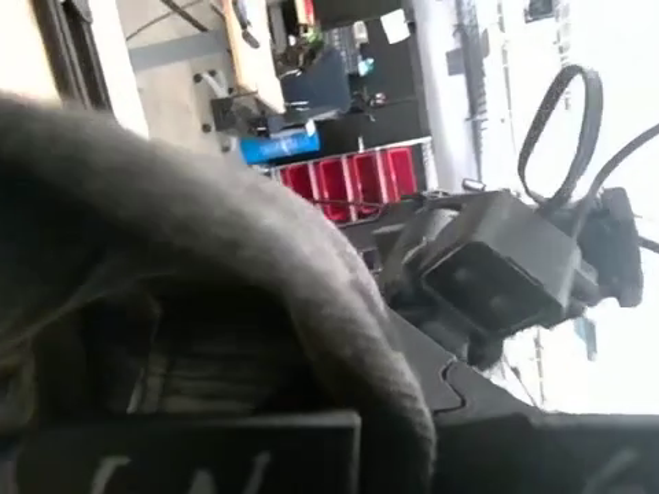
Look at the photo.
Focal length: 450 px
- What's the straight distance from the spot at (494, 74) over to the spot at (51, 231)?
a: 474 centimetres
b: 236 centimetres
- a: 474 centimetres
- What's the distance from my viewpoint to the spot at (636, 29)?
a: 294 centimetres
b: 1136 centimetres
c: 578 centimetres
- a: 294 centimetres
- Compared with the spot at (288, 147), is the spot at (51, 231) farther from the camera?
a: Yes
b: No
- b: No
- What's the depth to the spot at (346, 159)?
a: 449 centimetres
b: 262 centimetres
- a: 449 centimetres
